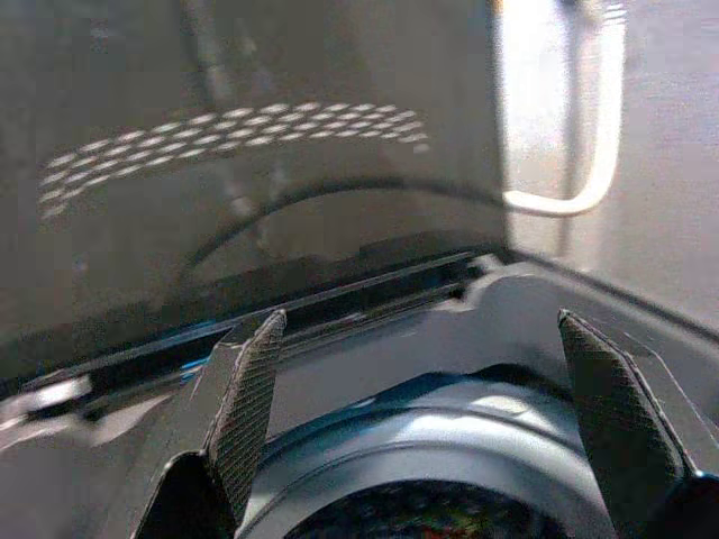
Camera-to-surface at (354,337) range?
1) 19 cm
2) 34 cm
2)
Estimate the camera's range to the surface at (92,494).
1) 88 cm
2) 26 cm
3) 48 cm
2)
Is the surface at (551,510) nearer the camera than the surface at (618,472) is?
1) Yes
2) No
2)
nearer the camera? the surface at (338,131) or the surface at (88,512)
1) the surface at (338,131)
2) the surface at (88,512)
2)
